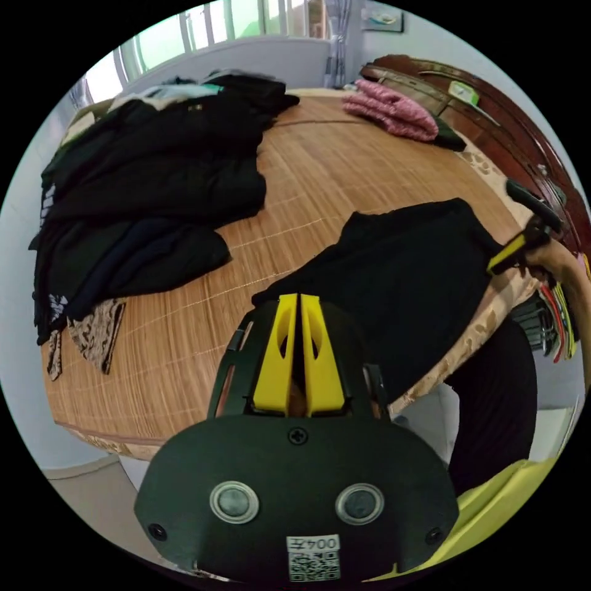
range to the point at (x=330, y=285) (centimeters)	23.1
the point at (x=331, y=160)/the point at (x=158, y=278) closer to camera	point at (x=158, y=278)
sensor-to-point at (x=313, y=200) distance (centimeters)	29.7
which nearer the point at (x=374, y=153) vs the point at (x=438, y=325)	point at (x=438, y=325)
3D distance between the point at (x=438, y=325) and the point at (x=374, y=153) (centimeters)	49.5
